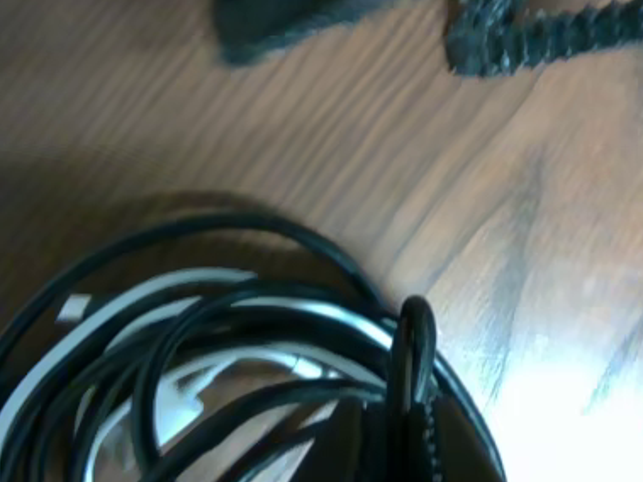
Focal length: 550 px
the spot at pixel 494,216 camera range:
168 mm.
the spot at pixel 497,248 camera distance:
167 mm.
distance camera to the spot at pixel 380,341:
154 mm.
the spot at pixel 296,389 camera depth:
153 mm.
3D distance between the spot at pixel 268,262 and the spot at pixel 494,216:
71 mm.
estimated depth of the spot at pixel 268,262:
163 mm.
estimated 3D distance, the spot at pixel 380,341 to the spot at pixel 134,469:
74 mm.
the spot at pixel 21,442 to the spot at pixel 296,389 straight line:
68 mm.
